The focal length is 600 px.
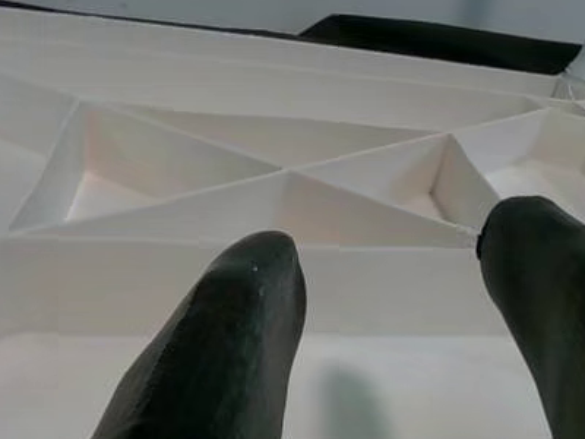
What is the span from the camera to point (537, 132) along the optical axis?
299 mm

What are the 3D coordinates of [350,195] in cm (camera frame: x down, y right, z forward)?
(-0.8, 1.9, 19.2)

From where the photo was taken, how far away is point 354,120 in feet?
0.989

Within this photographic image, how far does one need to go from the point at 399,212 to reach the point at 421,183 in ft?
0.240

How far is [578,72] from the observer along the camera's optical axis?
34.6cm

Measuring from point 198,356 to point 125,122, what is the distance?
0.599 ft

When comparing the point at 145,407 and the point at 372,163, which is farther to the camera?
the point at 372,163

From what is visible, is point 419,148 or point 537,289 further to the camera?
point 419,148

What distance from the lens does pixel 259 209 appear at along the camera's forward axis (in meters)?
0.195

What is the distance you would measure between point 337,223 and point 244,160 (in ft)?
0.138

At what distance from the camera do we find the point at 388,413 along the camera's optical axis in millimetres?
148

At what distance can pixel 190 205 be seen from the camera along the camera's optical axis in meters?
0.178

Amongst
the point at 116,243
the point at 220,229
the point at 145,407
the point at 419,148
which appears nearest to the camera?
the point at 145,407

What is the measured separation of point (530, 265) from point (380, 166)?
150mm

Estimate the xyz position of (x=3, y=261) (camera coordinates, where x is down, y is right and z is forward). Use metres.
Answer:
(0.010, -0.069, 0.150)

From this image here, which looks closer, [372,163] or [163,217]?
[163,217]

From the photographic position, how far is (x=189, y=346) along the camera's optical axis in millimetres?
67

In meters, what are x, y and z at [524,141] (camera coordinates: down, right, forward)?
(-0.040, 0.119, 0.294)

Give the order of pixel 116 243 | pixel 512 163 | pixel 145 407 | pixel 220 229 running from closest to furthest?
pixel 145 407
pixel 116 243
pixel 220 229
pixel 512 163

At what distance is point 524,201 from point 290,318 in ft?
0.142

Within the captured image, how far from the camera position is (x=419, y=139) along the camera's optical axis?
238mm

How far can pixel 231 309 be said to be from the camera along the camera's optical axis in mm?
72

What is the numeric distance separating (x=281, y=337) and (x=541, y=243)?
39mm
